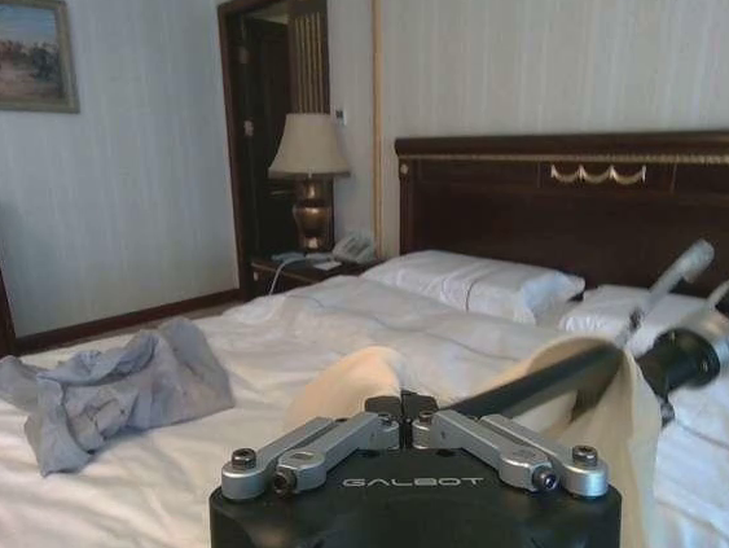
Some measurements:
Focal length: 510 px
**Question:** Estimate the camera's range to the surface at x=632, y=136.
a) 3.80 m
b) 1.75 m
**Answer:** b) 1.75 m

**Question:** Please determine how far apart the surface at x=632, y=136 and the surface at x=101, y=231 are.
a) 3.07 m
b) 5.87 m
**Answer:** a) 3.07 m

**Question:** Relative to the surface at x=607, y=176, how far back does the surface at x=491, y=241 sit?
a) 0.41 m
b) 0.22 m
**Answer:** a) 0.41 m

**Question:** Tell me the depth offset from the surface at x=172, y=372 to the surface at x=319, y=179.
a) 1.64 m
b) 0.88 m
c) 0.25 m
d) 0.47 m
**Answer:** a) 1.64 m

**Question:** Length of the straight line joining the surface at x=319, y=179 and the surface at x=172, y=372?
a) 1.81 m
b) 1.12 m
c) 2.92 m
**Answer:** a) 1.81 m

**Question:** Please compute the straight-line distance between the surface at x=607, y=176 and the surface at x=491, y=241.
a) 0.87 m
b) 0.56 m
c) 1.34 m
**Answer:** b) 0.56 m

